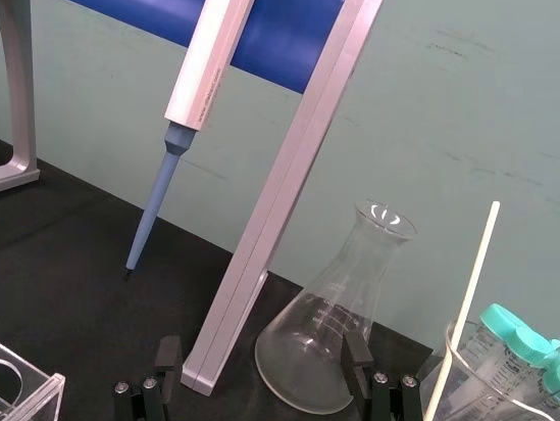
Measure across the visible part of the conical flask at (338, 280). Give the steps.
True size ≈ 15.5 cm
Edges: (291, 403), (369, 201)
Size in the image = √((369 - 291)² + (403 - 201)²) = 217 px
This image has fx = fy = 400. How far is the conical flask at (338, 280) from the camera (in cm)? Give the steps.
Depth = focal length · true size / size in the image = 400 · 15.5 / 217 = 28.6 cm
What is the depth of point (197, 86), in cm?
22.8
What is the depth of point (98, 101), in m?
0.751
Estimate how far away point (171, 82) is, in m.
0.693
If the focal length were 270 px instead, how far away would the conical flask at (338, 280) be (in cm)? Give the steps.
Depth = focal length · true size / size in the image = 270 · 15.5 / 217 = 19.3 cm
